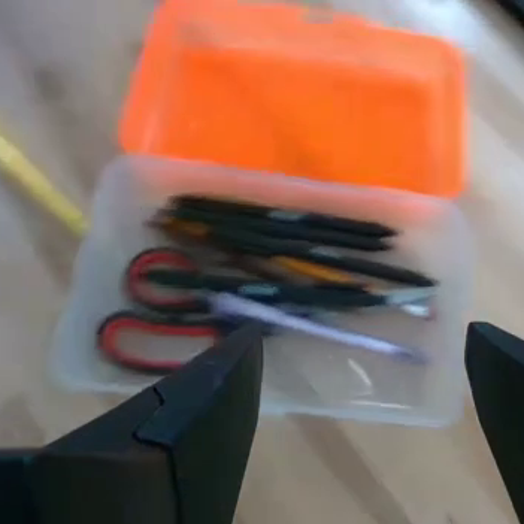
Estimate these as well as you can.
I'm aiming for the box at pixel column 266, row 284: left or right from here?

Going by the photo, left.

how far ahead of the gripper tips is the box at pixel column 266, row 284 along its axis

About 0.17 meters along the axis.

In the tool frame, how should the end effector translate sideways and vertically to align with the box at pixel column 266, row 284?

Go 0.05 meters left and 0.05 meters down.

